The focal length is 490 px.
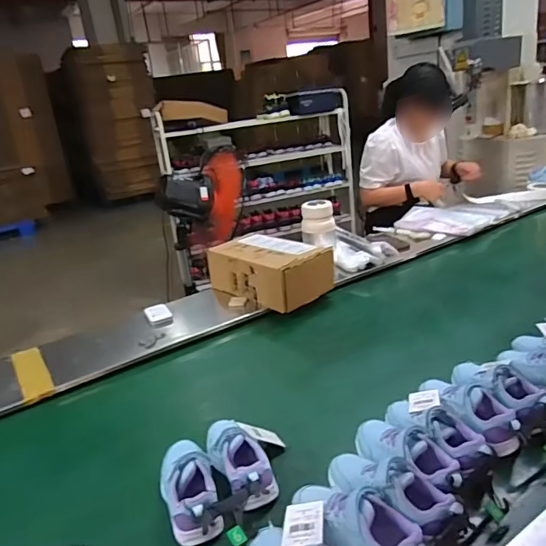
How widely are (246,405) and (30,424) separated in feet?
1.468

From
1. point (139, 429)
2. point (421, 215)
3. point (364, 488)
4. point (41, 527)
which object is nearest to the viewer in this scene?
point (364, 488)

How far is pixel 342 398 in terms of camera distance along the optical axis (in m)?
1.120

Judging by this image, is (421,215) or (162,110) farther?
(162,110)

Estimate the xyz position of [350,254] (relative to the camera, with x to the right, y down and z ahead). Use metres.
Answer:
(0.228, -0.055, 1.427)

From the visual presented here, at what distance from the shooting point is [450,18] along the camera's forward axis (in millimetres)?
2443

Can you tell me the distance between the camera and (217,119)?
2.619 m

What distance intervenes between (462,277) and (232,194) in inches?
34.61

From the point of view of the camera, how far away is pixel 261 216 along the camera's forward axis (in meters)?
2.890

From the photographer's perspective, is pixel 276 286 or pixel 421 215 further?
pixel 421 215

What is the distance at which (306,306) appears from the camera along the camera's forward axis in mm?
1249

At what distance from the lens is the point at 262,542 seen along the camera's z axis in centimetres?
58.2

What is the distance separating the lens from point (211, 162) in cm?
182.5

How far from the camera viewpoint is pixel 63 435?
979 mm

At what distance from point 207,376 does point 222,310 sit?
0.221 metres

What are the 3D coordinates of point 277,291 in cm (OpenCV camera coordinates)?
(1.0, 4.4, 118.7)

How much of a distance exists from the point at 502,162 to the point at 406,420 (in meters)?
1.876

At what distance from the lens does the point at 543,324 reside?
3.120 ft

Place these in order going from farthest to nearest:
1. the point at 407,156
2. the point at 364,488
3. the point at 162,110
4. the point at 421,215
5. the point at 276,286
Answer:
the point at 162,110 → the point at 407,156 → the point at 421,215 → the point at 276,286 → the point at 364,488

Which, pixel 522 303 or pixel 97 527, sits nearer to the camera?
pixel 97 527

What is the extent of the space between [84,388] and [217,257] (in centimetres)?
47.3

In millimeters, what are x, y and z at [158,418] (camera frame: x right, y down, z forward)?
(-256, 323, 1080)

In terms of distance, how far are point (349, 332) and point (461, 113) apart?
1.683 m
